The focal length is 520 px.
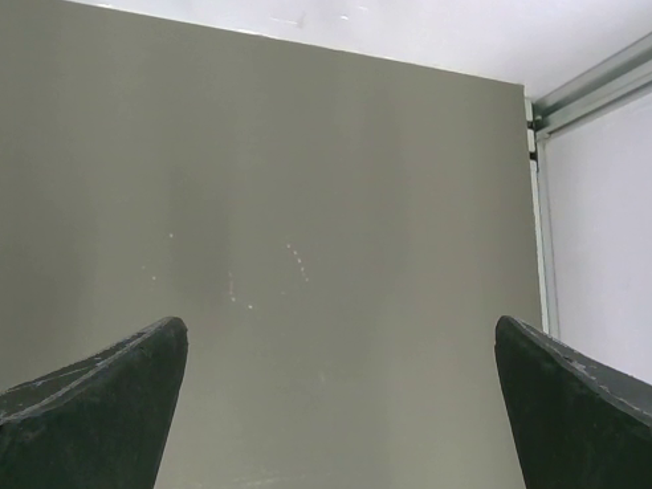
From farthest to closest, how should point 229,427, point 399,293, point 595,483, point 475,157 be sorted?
point 475,157 → point 399,293 → point 229,427 → point 595,483

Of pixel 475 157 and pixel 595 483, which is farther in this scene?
pixel 475 157

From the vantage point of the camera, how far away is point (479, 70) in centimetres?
43.1

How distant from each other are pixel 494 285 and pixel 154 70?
29.5cm

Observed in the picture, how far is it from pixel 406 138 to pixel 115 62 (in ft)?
0.689

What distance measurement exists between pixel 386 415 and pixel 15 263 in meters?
0.253

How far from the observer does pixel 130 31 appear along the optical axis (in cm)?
34.7

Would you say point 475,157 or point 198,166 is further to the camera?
point 475,157

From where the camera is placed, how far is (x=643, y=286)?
396mm

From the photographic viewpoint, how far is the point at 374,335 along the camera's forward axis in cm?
36.9

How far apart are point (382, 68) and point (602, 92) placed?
7.39 inches

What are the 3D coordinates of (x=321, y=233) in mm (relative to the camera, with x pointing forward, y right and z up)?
(368, -3, 7)

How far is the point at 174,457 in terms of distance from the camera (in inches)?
12.35

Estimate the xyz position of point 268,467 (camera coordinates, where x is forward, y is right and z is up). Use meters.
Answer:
(0.330, -0.037, -0.143)

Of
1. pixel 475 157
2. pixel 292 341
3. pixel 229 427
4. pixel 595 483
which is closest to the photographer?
pixel 595 483

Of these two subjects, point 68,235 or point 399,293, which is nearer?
point 68,235

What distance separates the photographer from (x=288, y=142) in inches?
14.62

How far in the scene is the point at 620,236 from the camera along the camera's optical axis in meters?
0.419

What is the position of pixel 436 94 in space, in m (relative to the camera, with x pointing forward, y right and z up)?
(0.421, 0.090, 0.122)

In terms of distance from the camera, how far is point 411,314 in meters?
0.381

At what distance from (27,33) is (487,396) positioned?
1.308 ft

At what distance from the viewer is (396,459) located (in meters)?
0.360

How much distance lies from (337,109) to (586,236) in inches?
9.90
